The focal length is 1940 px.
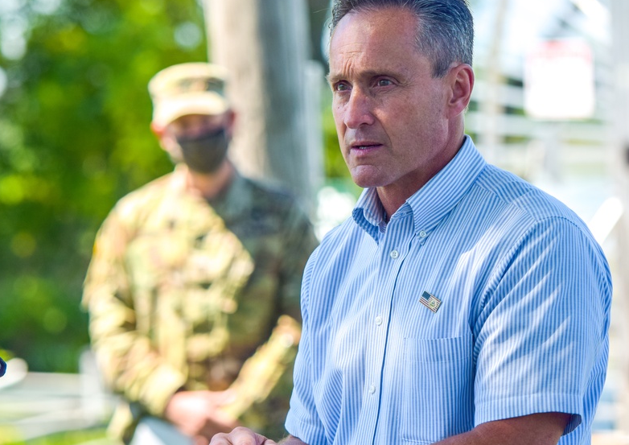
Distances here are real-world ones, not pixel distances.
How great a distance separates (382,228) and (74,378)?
27.7 meters

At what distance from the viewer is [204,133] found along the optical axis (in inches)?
359

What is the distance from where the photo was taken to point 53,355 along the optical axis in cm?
3856

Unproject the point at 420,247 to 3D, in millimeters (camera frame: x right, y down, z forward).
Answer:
(221, 52, 4044)

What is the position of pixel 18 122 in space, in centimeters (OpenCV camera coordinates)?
(-557, -188, 3649)

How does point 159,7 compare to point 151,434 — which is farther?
point 159,7

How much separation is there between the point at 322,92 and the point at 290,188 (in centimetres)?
1722

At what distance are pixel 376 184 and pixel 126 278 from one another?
17.0 ft

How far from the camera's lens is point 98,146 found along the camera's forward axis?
36.1 meters

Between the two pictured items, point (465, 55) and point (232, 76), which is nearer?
point (465, 55)

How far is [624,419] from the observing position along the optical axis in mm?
11506

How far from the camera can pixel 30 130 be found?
36305 mm

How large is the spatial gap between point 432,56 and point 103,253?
5419mm

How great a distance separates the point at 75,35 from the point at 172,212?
2644 cm

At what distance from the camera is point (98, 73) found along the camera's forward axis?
34.6m

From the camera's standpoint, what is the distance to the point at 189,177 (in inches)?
361

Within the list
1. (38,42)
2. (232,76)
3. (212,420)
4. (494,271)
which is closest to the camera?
(494,271)

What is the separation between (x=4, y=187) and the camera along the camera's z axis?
119ft

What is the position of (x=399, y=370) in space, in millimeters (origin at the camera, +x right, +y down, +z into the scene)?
(169, 294, 3845)

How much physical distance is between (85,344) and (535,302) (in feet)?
118

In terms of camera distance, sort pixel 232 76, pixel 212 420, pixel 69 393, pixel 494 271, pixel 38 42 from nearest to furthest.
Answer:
pixel 494 271
pixel 212 420
pixel 232 76
pixel 69 393
pixel 38 42

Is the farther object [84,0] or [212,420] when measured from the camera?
[84,0]

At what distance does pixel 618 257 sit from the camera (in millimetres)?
11705
